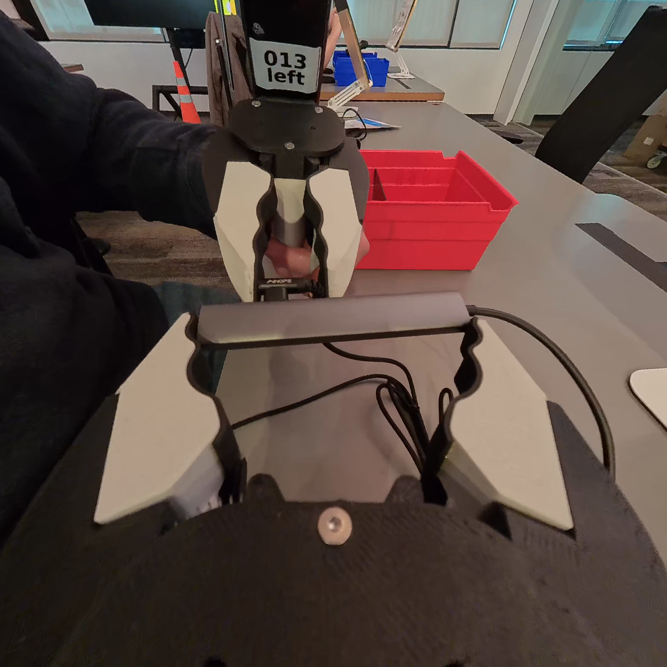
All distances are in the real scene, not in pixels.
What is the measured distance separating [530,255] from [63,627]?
1.843ft

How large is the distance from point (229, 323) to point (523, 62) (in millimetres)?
5693

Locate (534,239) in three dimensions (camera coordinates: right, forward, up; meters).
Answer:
(0.345, 0.482, 0.162)

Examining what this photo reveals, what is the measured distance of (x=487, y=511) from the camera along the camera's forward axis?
0.060 meters

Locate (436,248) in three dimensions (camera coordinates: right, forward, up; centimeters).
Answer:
(14.0, 37.9, 11.5)

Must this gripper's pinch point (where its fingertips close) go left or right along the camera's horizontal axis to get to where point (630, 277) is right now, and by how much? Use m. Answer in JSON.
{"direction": "right", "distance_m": 0.432}

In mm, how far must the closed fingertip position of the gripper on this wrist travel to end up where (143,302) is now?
294

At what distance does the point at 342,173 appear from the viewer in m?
0.173

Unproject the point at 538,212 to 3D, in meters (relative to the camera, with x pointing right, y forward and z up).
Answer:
(0.406, 0.555, 0.239)

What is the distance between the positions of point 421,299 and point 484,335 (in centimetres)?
3.2

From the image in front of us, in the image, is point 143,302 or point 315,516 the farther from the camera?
point 143,302

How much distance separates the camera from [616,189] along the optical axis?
246.0cm

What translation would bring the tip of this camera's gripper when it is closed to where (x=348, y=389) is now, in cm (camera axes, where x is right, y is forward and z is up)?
(1.4, 12.0, -7.0)

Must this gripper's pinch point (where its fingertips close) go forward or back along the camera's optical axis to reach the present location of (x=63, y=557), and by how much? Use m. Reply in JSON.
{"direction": "back", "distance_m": 0.104}

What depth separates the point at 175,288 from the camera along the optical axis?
377 millimetres

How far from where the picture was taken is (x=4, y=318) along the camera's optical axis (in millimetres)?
182

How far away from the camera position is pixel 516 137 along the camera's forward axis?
4.053ft

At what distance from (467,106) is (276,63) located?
5609 mm

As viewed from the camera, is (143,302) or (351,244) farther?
(143,302)

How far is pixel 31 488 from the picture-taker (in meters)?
0.185

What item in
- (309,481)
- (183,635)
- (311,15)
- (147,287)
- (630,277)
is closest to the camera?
(183,635)

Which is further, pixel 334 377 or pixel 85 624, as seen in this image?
pixel 334 377

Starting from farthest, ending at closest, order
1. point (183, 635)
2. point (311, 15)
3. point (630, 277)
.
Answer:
1. point (630, 277)
2. point (311, 15)
3. point (183, 635)

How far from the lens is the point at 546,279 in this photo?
1.317 feet

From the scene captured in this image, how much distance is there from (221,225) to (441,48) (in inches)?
214.81

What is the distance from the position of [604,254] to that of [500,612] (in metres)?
0.604

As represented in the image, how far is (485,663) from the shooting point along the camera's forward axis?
3.7 centimetres
